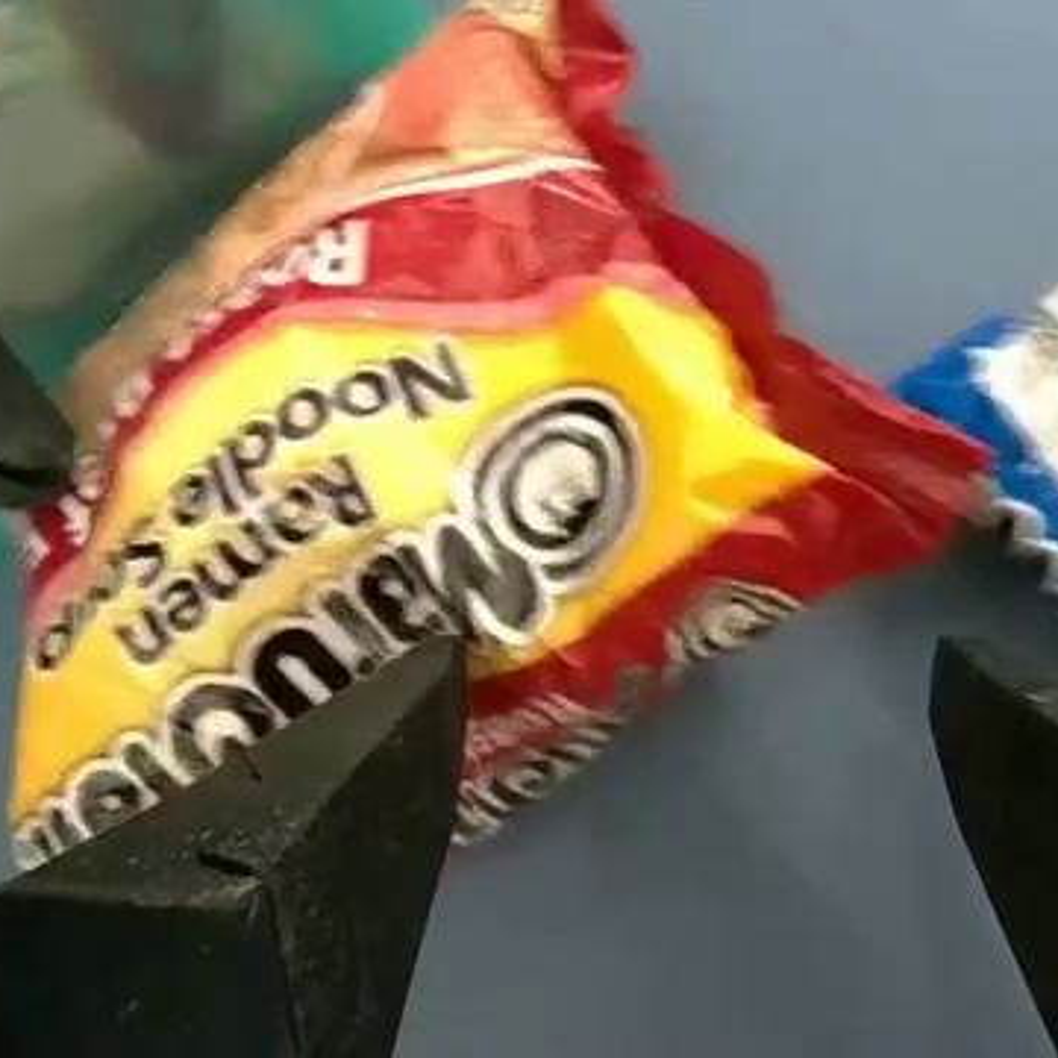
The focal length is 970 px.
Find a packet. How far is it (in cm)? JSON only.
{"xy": [377, 501], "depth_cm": 10.8}
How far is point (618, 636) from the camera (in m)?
0.103
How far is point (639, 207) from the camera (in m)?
0.115
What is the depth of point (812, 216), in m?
0.153
